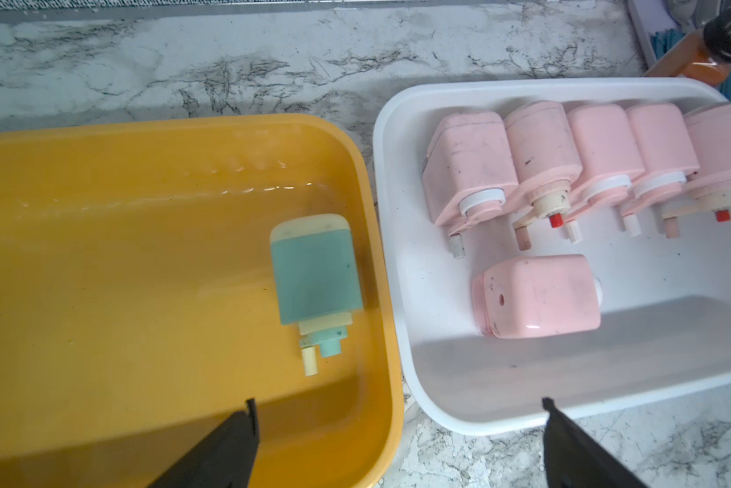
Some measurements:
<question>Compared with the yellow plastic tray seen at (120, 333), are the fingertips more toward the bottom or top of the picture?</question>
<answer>bottom</answer>
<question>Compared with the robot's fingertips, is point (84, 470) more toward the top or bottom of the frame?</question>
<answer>bottom</answer>
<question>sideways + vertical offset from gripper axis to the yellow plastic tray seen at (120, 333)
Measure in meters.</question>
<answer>0.213 meters left; 0.068 meters down</answer>
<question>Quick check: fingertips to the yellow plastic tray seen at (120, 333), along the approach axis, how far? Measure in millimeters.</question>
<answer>~121 millimeters</answer>
